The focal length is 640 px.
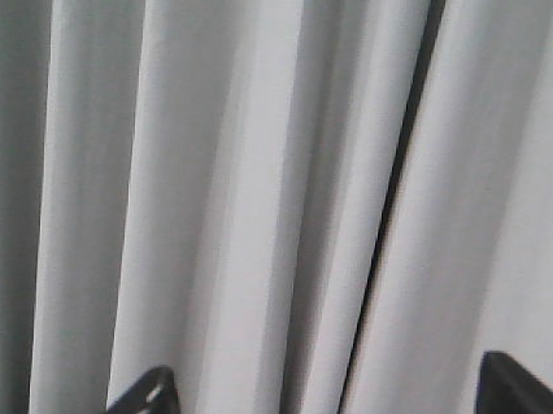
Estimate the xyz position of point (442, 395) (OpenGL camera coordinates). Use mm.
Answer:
(172, -195, -648)

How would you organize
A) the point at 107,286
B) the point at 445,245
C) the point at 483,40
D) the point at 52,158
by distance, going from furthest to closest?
1. the point at 107,286
2. the point at 52,158
3. the point at 445,245
4. the point at 483,40

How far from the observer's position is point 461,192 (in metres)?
0.605

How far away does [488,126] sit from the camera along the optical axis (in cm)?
59.9

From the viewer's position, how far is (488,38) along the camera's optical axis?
574mm

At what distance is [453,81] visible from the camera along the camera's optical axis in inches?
22.44

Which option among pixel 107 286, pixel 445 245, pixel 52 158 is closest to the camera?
pixel 445 245

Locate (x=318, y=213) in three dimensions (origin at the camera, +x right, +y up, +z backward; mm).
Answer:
(43, -7, -644)

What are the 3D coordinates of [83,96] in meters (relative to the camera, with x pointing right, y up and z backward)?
(-0.189, 0.108, -0.655)

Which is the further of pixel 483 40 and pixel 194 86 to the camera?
pixel 194 86

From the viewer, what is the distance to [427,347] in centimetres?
62.8

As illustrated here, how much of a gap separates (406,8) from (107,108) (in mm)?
309

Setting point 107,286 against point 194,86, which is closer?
point 194,86

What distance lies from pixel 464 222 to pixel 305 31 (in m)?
0.236

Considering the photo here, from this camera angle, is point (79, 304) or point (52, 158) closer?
point (52, 158)

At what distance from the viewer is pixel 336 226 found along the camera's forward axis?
61.6 cm

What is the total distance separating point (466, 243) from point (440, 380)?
0.479 feet

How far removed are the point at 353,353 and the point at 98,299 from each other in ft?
0.936

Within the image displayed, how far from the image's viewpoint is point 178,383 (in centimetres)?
70.2

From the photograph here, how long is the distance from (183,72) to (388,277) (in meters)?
0.279

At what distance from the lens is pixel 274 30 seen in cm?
59.6

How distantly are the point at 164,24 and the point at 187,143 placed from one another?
4.49 inches

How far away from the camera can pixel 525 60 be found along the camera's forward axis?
59.1cm
